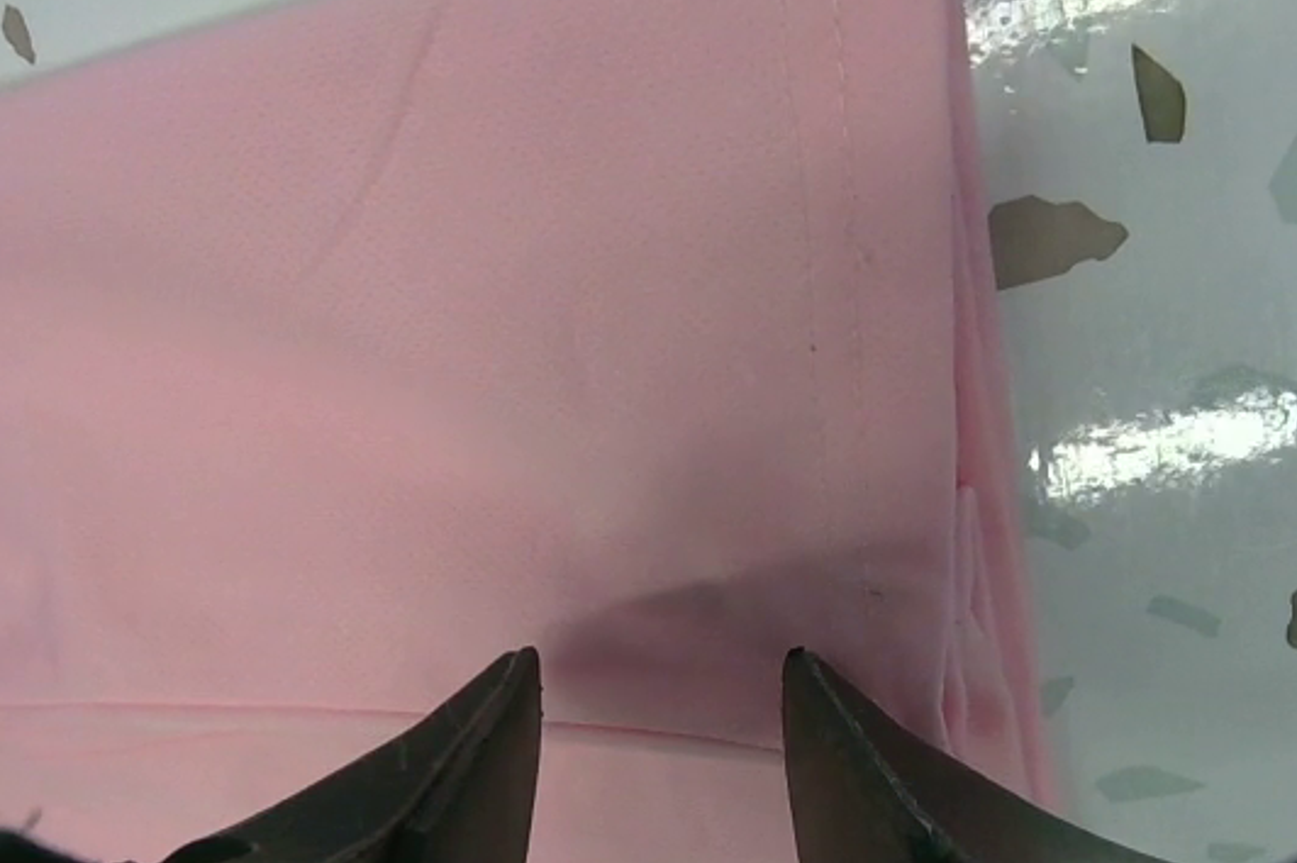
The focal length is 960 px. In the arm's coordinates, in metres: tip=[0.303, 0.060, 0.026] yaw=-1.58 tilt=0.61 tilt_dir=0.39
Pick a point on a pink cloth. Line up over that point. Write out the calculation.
Pink cloth: pixel (386, 332)
Spot straight below the gripper: (685, 638)
Gap right in the image ≈ -0.050 m
Gap up in the image ≈ 0.051 m
Image right, in the arm's axes = (cos(yaw), sin(yaw)) = (cos(-1.58), sin(-1.58)) = (-0.009, -1.000)
Image up, in the arm's axes = (-sin(yaw), cos(yaw)) = (1.000, -0.009)
Move = gap right * image right + gap up * image up = -0.050 * (-0.009, -1.000) + 0.051 * (1.000, -0.009) = (0.051, 0.050) m
New position = tip + move = (0.303, 0.060) + (0.051, 0.050) = (0.354, 0.110) m
Distance to move = sqrt(0.051^2 + 0.050^2) = 0.071 m
Already lined up (within 0.02 m)? 0.071 >= 0.02, so no
